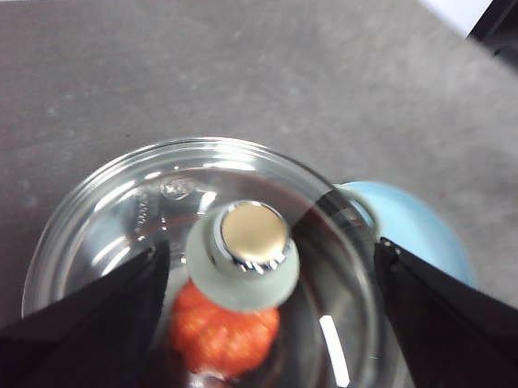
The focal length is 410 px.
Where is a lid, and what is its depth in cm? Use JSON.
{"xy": [285, 230], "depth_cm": 24.9}
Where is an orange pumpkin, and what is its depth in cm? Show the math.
Location: (222, 342)
Edges: (172, 320), (268, 351)
Apparent size = sqrt((268 - 172)^2 + (351 - 320)^2) = 101 px
Actual size ≈ 6.8 cm
Depth = focal length * actual size / apparent size = 410 * 6.8 / 101 = 27.6 cm
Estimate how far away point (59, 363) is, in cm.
7.5
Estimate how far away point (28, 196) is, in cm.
41.7
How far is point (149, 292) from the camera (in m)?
0.11
